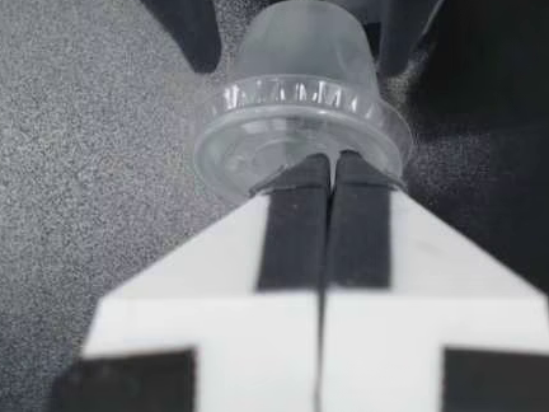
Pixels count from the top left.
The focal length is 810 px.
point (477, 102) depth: 18.5 centimetres.
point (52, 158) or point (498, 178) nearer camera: Point (498, 178).
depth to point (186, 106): 20.9 centimetres.
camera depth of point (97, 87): 21.9 centimetres.
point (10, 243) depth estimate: 22.0 centimetres.
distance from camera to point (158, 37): 21.5 centimetres.
